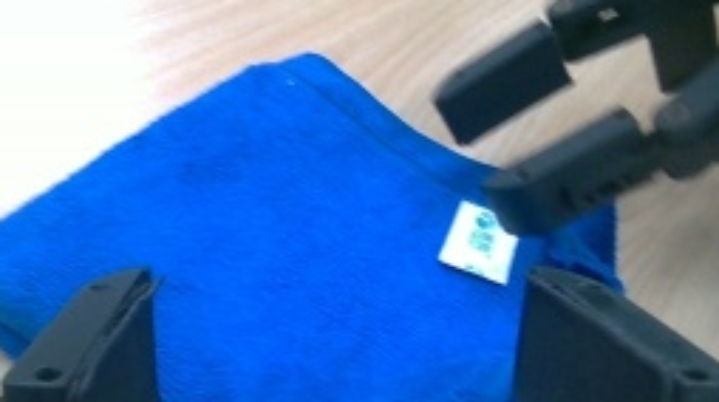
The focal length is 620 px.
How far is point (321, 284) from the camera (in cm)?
17.6
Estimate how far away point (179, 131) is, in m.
0.197
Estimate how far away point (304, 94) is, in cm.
22.0
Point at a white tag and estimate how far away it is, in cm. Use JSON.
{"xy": [476, 247], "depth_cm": 19.1}
